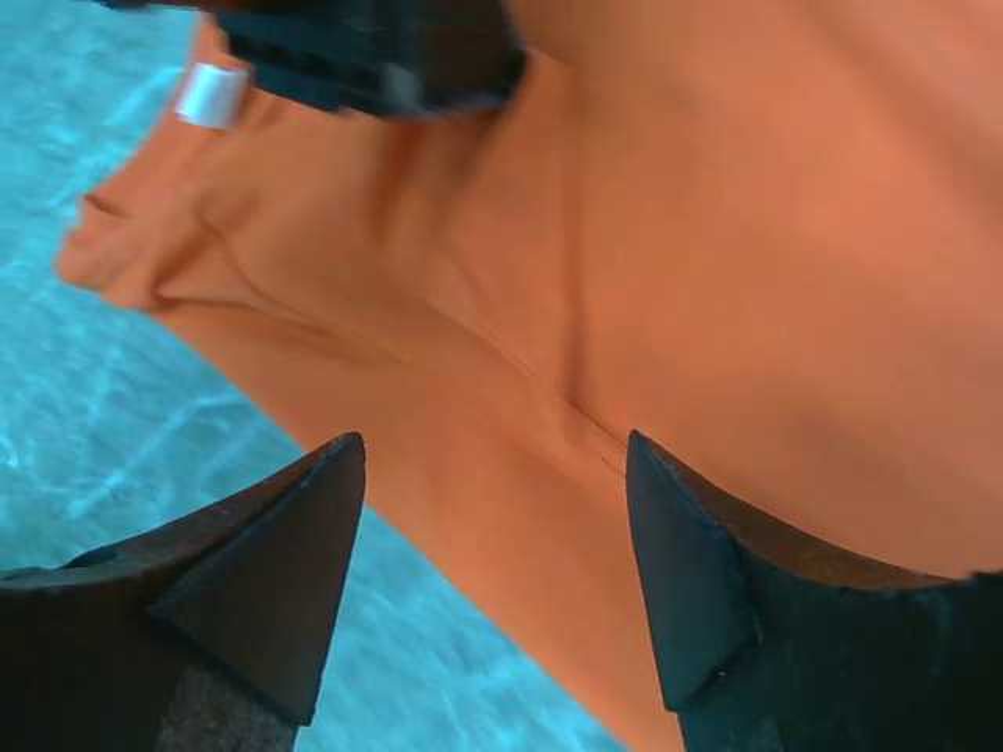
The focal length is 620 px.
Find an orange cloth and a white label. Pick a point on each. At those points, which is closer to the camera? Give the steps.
Orange cloth: pixel (718, 238), depth ≈ 23.3 cm
White label: pixel (213, 90), depth ≈ 26.8 cm
Comparison: 23.3 < 26.8
Closer to the camera: orange cloth
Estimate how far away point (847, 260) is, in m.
0.22
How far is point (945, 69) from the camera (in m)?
0.21
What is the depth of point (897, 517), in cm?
22.4
